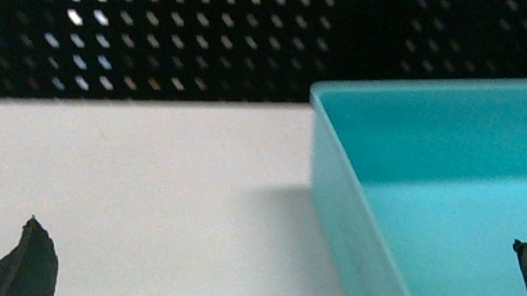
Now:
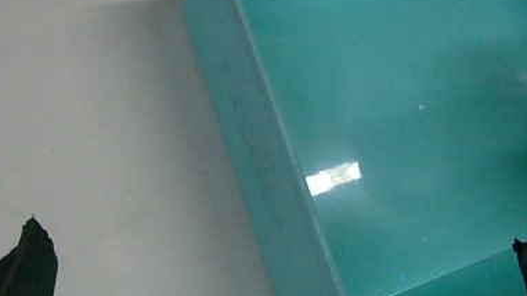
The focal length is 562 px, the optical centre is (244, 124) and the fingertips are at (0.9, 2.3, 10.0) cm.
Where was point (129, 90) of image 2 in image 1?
[265, 233]
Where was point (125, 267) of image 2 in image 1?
out of view
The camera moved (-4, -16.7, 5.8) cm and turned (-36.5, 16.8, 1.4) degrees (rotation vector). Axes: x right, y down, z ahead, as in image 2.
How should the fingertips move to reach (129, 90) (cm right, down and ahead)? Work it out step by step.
Match in image 1: (265, 233)
Lens distortion: small
With the camera's turn undone = (265, 233) rotated by (36.5, -16.8, -1.4) degrees = (83, -149)
Shift in y = -149 − 90 = -239 px
Pixels from centre = -149 − 124 = -273 px
Depth = (focal length × move down − pixels from centre × move ahead) ÷ shift = (562 × (-16.7) − (-273) × 5.8) ÷ (-239) = (-9385.4 − (-1583.4)) ÷ (-239) = -7802 ÷ (-239) = 32.6 cm
Right of the camera = (x − centre x) × depth ÷ focal length = (129 − 244) × 32.6 ÷ 562 = -6.7 cm
Down from the camera = (y − centre y) × depth ÷ focal length = (90 − 124) × 32.6 ÷ 562 = -2.0 cm
Offset = (right, down, depth) − fingertips = (-6.7, -2.0, 32.6) − (0.9, 2.3, 10.0) = (-7.6, -4.3, 22.6) cm
Would closing now pinch that exact spot? no
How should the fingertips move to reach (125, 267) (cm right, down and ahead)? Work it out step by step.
Match in image 1: out of view, so can't triangulate
Depth by eye ≈ 29.6 cm
Right of the camera = (x − centre x) × depth ÷ focal length = (125 − 244) × 29.6 ÷ 562 = -6.3 cm
Down from the camera = (y − centre y) × depth ÷ focal length = (267 − 124) × 29.6 ÷ 562 = 7.5 cm
Offset = (right, down, depth) − fingertips = (-6.3, 7.5, 29.6) − (0.9, 2.3, 10.0) = (-7.2, 5.2, 19.6) cm
Would closing now pinch that exact spot? no
